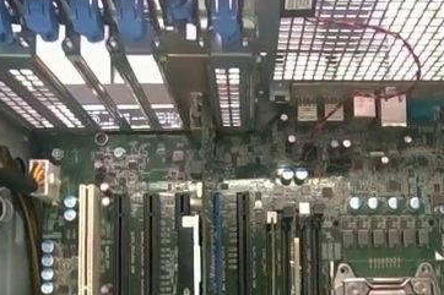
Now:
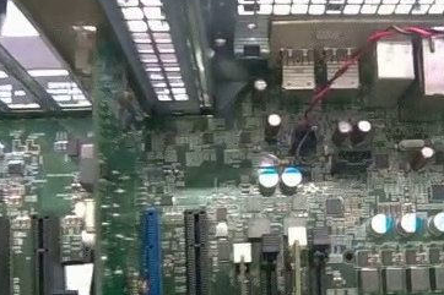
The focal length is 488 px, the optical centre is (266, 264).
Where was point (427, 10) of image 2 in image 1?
[382, 78]
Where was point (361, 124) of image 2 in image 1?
[344, 142]
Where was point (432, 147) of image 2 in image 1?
[388, 157]
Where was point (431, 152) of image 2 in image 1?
[387, 160]
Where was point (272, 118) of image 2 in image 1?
[290, 137]
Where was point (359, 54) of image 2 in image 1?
[344, 101]
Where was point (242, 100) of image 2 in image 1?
[271, 126]
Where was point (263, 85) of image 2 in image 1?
[285, 117]
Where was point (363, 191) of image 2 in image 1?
[346, 183]
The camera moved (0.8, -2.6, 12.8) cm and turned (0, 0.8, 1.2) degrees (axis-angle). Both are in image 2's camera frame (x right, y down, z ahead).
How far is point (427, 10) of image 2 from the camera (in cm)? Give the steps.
In image 1: (382, 78)
Lens distortion: small
With the camera's turn undone = (382, 78) rotated by (0, -0.8, -1.2) degrees = (371, 76)
Disparity in y = 76 - 10 = 66 px
Pixels from centre = 76 - 264 = -188 px
Depth = (focal length × move down - pixels from centre × move ahead) / disparity = (488 × (-2.6) - (-188) × 12.8) / 66 = (-1268.8 - (-2406.4)) / 66 = 1137.6 / 66 = 17.2 cm
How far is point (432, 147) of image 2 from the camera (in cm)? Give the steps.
In image 1: (388, 157)
Lens distortion: small
With the camera's turn undone = (388, 157) rotated by (0, -0.8, -1.2) degrees = (379, 155)
Disparity in x = 379 - 432 = -53 px
Pixels from centre = 379 - 266 = 113 px
Depth = (focal length × move right - pixels from centre × move ahead) / disparity = (488 × 0.8 - 113 × 12.8) / (-53) = (390.4 - 1446.4) / (-53) = -1056 / (-53) = 19.9 cm
